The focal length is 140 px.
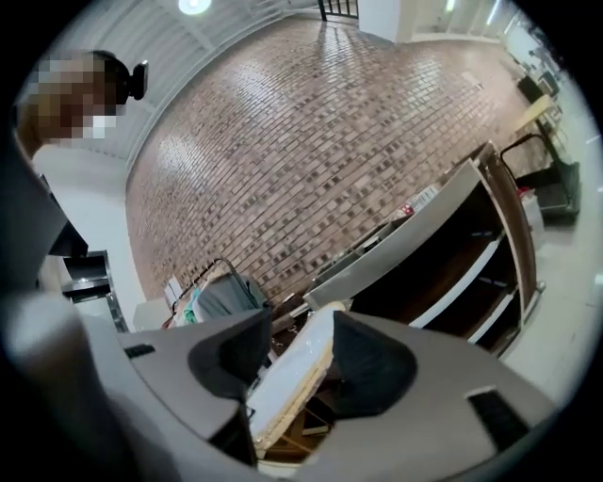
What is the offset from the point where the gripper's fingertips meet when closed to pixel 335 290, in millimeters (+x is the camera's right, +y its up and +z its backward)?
(106, -92, -269)

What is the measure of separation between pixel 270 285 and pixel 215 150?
1.348m

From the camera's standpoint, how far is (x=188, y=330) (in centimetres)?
5.1

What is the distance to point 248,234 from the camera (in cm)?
101.6

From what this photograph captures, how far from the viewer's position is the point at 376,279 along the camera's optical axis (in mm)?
349

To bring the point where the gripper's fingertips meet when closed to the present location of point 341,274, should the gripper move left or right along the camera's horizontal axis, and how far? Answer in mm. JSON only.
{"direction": "right", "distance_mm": 119}

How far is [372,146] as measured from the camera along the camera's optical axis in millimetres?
784

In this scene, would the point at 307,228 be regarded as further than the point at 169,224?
No

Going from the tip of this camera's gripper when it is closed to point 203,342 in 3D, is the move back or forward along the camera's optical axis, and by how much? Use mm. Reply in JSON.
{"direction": "back", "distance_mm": 60}

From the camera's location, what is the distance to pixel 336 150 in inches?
33.22

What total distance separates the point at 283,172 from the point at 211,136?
3.326ft

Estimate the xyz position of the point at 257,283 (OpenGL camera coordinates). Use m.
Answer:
(-0.320, -0.338, -1.005)

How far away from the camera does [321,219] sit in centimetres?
87.9

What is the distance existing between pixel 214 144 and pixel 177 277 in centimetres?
149.0

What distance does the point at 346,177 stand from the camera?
83.5 cm

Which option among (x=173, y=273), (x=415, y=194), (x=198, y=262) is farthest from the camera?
(x=173, y=273)

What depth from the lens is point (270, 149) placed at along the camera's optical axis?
962mm

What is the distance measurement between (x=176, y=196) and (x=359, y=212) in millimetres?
1859

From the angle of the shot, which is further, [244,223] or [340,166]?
[244,223]

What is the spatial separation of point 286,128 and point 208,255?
1.248 m

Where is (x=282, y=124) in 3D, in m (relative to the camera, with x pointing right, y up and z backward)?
(-0.145, 0.902, -0.936)

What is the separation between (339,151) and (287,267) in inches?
33.96

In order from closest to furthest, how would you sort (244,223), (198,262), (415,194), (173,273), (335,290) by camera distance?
(335,290), (415,194), (244,223), (198,262), (173,273)

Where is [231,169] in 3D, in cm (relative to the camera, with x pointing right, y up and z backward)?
(-58.3, 58.1, -105.6)

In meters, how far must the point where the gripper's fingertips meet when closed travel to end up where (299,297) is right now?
0.778

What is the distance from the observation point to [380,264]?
1.138 feet

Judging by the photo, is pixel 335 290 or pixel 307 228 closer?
pixel 335 290
